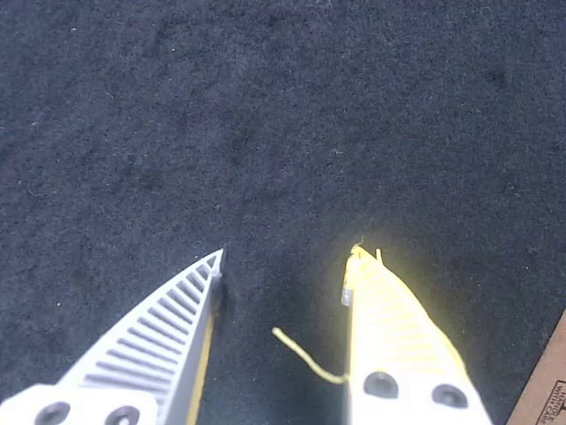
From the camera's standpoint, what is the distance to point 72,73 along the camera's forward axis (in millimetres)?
179

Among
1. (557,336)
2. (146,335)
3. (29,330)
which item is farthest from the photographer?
(557,336)

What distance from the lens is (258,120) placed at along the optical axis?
0.186 m

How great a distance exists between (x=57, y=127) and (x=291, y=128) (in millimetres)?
102

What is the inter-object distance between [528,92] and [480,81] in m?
0.027

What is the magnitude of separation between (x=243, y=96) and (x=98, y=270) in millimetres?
99

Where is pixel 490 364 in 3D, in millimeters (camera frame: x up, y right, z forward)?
(-69, 96, 178)

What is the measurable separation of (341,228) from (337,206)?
0.034 feet

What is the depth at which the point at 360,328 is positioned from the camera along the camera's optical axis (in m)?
0.097

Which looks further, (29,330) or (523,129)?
(523,129)

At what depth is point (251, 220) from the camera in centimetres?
17.6

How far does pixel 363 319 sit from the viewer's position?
0.330 feet

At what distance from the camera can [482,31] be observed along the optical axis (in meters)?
0.215

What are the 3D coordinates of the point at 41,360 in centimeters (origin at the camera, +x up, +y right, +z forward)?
(-5.8, -8.8, 15.3)

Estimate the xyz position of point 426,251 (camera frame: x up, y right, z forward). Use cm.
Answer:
(-2.0, 7.0, 18.4)

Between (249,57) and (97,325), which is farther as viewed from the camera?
(249,57)

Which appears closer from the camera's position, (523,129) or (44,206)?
(44,206)

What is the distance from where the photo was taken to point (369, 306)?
10.5cm

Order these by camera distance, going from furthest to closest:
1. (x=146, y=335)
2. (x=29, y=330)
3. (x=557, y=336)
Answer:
1. (x=557, y=336)
2. (x=29, y=330)
3. (x=146, y=335)

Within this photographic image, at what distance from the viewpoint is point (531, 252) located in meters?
0.192

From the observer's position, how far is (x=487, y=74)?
0.685 ft

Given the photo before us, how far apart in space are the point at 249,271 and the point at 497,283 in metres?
0.114

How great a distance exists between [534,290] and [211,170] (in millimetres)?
159
